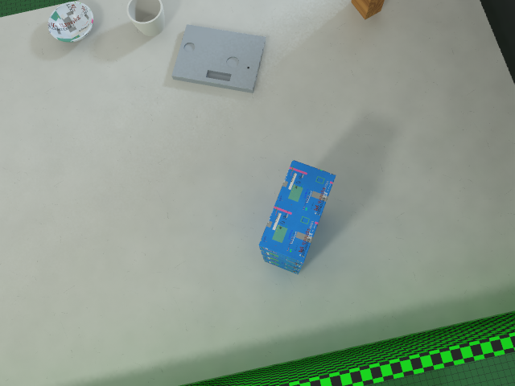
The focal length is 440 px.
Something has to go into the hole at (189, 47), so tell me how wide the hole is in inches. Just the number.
0.8
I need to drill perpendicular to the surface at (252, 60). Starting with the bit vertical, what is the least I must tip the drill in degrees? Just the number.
0
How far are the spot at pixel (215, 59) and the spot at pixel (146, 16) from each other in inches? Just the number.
6.3
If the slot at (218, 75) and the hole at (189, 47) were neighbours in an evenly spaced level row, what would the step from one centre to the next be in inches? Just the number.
3.0
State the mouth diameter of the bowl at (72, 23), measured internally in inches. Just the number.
2.9
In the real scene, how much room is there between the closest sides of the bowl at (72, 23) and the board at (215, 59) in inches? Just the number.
6.3
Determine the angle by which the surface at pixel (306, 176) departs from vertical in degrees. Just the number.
90
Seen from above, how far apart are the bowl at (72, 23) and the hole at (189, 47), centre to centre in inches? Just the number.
8.5
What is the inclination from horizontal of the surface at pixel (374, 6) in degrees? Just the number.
90
